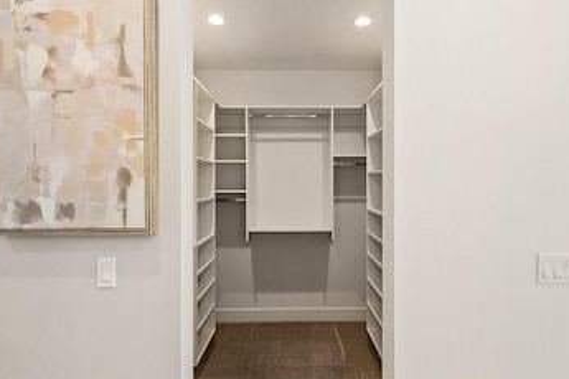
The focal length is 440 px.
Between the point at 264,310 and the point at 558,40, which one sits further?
the point at 264,310

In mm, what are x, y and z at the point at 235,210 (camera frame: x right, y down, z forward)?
(-511, 231, 4614)

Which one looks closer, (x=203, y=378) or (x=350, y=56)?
(x=203, y=378)

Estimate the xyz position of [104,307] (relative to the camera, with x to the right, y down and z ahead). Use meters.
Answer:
(-0.65, 0.44, 1.60)

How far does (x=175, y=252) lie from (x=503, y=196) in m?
1.22

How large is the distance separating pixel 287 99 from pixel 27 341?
3.42 meters

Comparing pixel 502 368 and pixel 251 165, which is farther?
pixel 251 165

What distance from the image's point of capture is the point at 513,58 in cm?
160

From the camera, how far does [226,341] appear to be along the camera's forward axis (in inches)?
156

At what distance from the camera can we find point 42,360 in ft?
5.20

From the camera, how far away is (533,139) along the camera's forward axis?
1.58 meters

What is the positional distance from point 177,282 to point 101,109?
67 cm

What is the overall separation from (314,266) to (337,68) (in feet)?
6.67

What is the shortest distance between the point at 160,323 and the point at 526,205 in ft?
4.63

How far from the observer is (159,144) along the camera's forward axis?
163 centimetres

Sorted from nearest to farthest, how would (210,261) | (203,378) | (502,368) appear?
(502,368) → (203,378) → (210,261)

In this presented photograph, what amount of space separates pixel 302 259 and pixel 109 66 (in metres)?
3.27

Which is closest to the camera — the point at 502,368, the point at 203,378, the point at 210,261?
the point at 502,368

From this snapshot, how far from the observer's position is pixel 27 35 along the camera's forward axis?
1.60 metres

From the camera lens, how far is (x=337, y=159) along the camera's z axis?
448cm

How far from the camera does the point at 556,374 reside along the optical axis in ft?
5.00

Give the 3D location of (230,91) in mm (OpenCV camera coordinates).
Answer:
(-542, -979, 4542)

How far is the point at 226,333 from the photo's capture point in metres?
4.19
